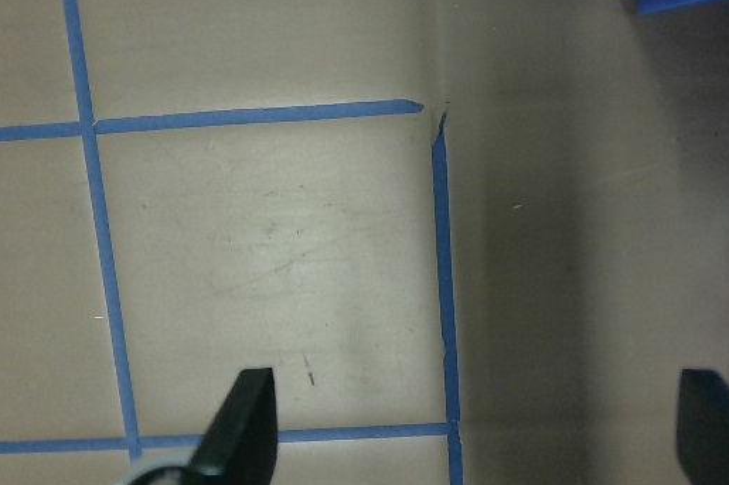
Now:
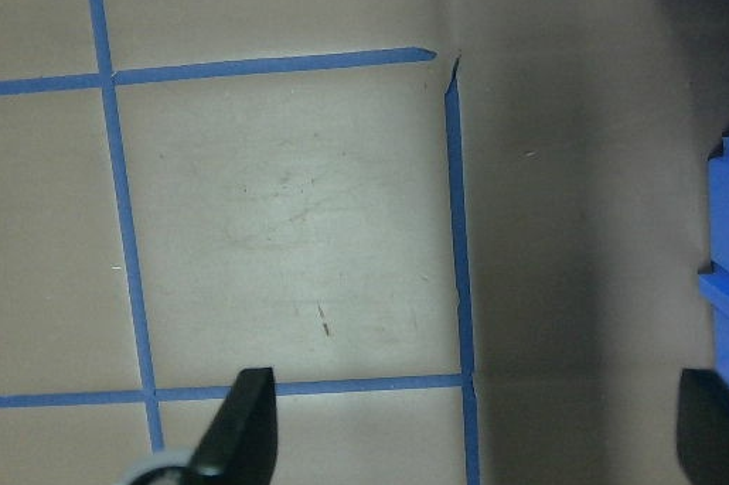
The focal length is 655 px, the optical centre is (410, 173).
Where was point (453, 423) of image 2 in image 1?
[438, 471]
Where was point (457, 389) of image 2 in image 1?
[443, 437]
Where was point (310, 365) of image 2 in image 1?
[295, 414]
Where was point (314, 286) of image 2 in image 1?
[300, 336]
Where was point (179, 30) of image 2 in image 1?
[161, 79]
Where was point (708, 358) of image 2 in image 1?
hidden
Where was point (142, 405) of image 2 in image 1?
[125, 452]
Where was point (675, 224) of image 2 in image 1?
[662, 277]
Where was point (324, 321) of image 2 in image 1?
[309, 371]
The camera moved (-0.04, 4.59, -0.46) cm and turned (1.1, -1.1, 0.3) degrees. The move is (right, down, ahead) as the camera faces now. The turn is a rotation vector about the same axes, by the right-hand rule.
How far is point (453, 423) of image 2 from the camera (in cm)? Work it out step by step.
Same point in image 1: (438, 471)
Lens distortion: small
Corrected for the turn = (438, 471) rotated by (-1.1, 1.1, -0.3) degrees = (453, 486)
Parallax in y = 486 - 423 = 63 px
Pixels from centre = 486 - 173 = 313 px
Depth = (focal length * move down - pixels from centre * move ahead) / parallax = (655 * 4.59 - 313 * (-0.46)) / 63 = (3006.45 - (-143.98)) / 63 = 3150.43 / 63 = 50.0 cm
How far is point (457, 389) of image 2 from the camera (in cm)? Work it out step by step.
Same point in image 1: (443, 437)
Lens distortion: small
Corrected for the turn = (443, 437) rotated by (-1.1, 1.1, -0.3) degrees = (457, 452)
Parallax in y = 452 - 389 = 63 px
Pixels from centre = 452 - 173 = 279 px
Depth = (focal length * move down - pixels from centre * move ahead) / parallax = (655 * 4.59 - 279 * (-0.46)) / 63 = (3006.45 - (-128.34)) / 63 = 3134.79 / 63 = 49.8 cm
